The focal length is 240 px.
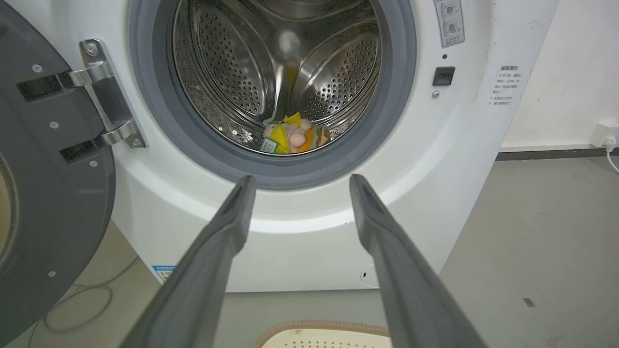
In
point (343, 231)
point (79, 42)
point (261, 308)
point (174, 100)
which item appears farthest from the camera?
point (261, 308)

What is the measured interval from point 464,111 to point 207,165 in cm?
35.9

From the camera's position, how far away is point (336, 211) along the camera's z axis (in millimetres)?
407

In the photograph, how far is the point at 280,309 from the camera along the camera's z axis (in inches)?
20.76

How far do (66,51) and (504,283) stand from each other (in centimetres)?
89.4

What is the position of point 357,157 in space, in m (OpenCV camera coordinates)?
(0.072, -0.015, 0.345)

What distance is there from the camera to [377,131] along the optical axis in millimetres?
323

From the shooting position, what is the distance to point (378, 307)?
51.9cm

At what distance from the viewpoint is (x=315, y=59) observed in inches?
22.57

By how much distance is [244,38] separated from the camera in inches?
21.73

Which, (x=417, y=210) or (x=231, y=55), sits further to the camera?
(x=231, y=55)

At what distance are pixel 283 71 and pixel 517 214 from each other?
822 millimetres

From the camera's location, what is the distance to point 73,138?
0.836 feet

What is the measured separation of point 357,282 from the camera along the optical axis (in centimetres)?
50.7

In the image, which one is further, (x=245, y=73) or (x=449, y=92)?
(x=245, y=73)

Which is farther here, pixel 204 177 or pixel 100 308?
pixel 100 308

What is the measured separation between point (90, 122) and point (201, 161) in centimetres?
13.5

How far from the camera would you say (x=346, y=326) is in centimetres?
35.6

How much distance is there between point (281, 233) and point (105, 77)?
0.33m

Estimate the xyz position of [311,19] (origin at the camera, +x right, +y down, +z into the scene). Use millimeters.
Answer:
(8, -336, 528)

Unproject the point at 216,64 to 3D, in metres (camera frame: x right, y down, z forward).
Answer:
(-0.205, -0.235, 0.533)

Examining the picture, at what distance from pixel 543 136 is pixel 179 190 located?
123.9 centimetres

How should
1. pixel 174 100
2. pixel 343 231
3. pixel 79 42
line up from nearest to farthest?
pixel 79 42 → pixel 174 100 → pixel 343 231
